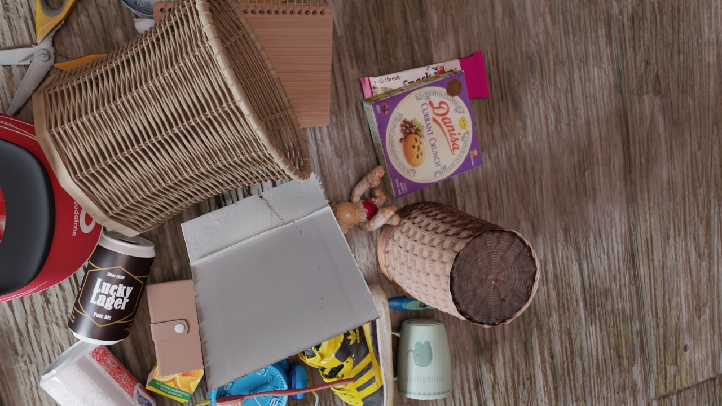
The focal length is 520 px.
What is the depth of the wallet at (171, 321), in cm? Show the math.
Edges: (169, 281), (180, 372)
True size ≈ 11.8 cm
Size in pixels = sqrt((180 - 169)^2 + (372 - 281)^2) = 92 px
Depth = focal length * true size / size in pixels = 520 * 11.8 / 92 = 66.7 cm
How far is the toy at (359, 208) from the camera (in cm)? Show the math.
Edges: (375, 166), (395, 225)
True size ≈ 8.7 cm
Size in pixels = sqrt((395 - 375)^2 + (225 - 166)^2) = 62 px
Depth = focal length * true size / size in pixels = 520 * 8.7 / 62 = 73.0 cm
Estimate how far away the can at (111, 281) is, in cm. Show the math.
Edges: (129, 236), (93, 343)
True size ≈ 14.0 cm
Size in pixels = sqrt((129 - 93)^2 + (343 - 236)^2) = 113 px
Depth = focal length * true size / size in pixels = 520 * 14.0 / 113 = 64.4 cm
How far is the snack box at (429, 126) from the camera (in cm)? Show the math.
Edges: (376, 151), (473, 120)
True size ≈ 14.7 cm
Size in pixels = sqrt((473 - 376)^2 + (151 - 120)^2) = 102 px
Depth = focal length * true size / size in pixels = 520 * 14.7 / 102 = 74.9 cm
